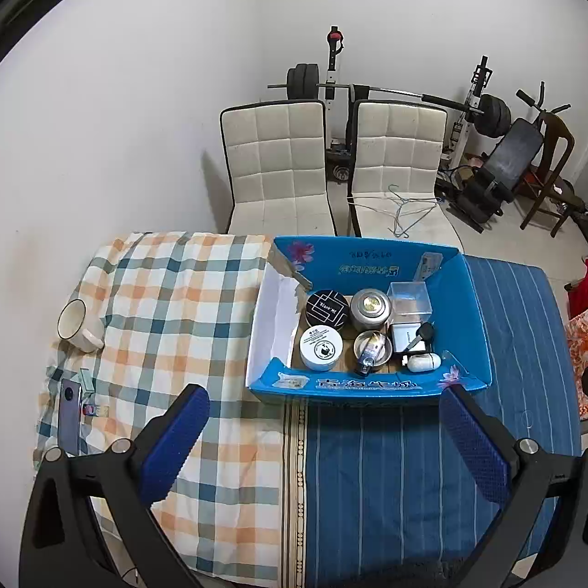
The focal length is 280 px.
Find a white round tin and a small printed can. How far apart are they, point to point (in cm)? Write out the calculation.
White round tin: at (321, 347), depth ≈ 44.5 cm
Small printed can: at (328, 308), depth ≈ 49.4 cm
Gap across the image ≈ 6.3 cm
Depth gap = 49.4 − 44.5 = 4.9 cm
Distance = √(gap across the image² + depth gap²) = √(6.3² + 4.9²) = 8.0 cm
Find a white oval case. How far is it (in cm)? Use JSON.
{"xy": [422, 361], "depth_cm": 43.0}
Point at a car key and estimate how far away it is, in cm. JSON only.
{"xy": [421, 336], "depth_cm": 45.9}
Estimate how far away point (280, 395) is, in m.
0.372
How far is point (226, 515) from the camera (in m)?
0.337
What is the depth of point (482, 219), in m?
1.639
